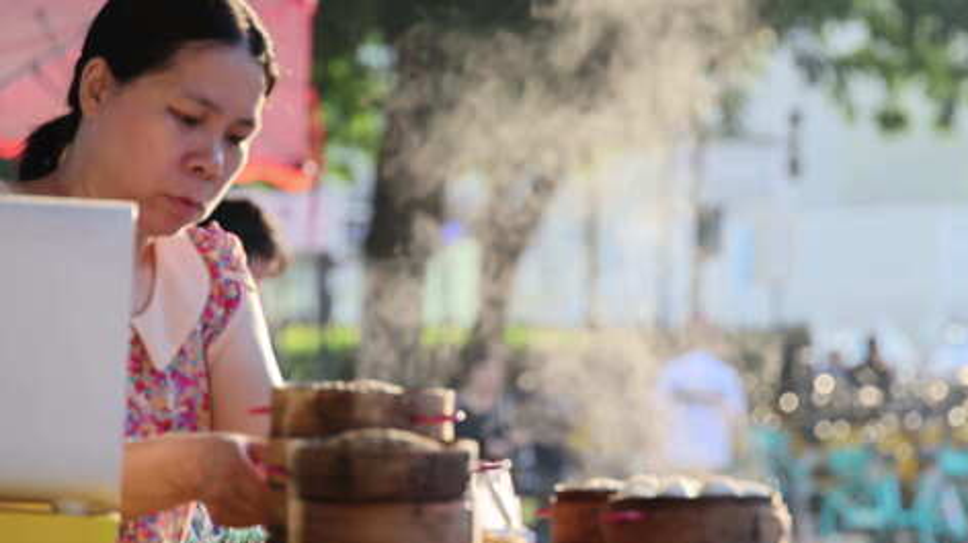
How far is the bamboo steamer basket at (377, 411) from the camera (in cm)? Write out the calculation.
Endpoints: (271, 407), (458, 412)
Actual size ≈ 16.6 cm
Apparent size = √((458 - 271)² + (412 - 407)²) = 187 px
Focal length ≈ 4480 px
Depth = focal length · actual size / apparent size = 4480 · 16.6 / 187 = 397.7 cm
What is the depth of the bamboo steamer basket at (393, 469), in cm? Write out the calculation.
Endpoints: (287, 465), (473, 465)
Actual size ≈ 15.5 cm
Apparent size = 473 - 287 = 186 px
Depth = focal length · actual size / apparent size = 4480 · 15.5 / 186 = 373.3 cm
